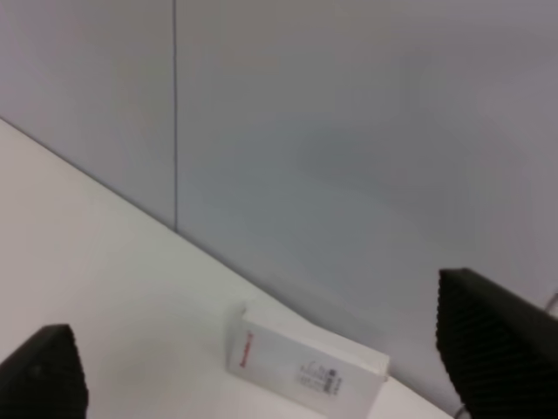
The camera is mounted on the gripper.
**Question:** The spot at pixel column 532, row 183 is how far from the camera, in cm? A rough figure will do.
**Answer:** Estimated at 36 cm.

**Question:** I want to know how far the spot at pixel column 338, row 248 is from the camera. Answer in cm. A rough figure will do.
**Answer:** 51 cm.

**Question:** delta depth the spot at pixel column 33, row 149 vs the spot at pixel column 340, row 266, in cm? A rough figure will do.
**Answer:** 25 cm behind.

